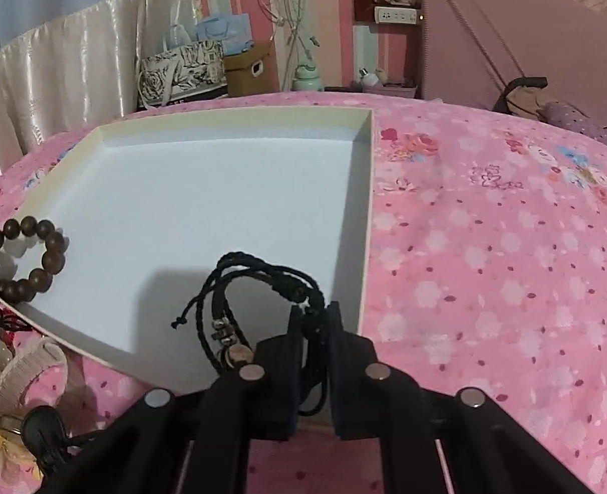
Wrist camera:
**Where in the image do you see the pink floral bedspread, and how far from the camera (in mm)?**
(513, 255), 161 millimeters

**Give me the range from the camera to the spot at (97, 48). Reply in plain English.**
The spot at (97, 48) appears at a camera distance of 467 millimeters.

